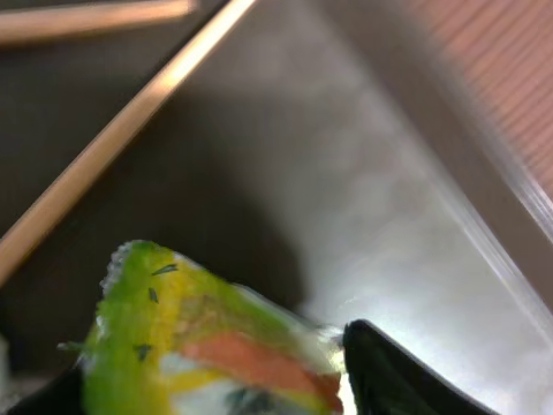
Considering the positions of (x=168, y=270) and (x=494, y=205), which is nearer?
(x=168, y=270)

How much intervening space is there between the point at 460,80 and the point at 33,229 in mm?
138

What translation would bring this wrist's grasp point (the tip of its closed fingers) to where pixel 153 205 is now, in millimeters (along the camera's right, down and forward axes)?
(-28, -34, 14)

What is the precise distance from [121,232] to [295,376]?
64mm

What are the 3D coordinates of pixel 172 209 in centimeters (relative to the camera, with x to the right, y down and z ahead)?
(-3.1, 0.1, 11.0)

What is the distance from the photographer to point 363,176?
11.7 cm

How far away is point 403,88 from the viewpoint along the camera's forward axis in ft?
0.387

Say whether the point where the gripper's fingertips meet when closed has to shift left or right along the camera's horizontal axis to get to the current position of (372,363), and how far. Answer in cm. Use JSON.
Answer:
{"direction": "right", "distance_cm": 2.8}

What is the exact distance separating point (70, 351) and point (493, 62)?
6.27 inches

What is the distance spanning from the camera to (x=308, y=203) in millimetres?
115

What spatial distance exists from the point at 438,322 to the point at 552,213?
52 millimetres

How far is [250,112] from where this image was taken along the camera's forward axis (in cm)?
11.2

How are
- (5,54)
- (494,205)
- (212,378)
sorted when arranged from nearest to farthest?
(212,378), (5,54), (494,205)

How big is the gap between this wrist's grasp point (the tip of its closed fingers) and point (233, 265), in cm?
2.5

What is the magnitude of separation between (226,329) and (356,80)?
82mm

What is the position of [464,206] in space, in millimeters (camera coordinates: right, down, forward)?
(59, 0, 122)

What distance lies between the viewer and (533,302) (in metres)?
0.127

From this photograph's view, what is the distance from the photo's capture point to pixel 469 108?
0.405ft

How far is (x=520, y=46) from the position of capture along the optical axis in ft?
0.412

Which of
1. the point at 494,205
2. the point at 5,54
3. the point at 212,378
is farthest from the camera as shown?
the point at 494,205

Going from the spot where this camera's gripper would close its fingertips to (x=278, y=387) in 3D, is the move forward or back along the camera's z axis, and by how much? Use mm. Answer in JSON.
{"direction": "back", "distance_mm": 21}

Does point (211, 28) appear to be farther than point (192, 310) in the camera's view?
Yes

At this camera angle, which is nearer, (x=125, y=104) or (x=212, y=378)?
(x=212, y=378)

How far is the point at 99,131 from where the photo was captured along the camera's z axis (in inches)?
4.17

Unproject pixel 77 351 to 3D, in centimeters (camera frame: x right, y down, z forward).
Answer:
(-6.0, 4.3, 10.7)

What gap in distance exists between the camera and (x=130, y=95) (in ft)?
0.349
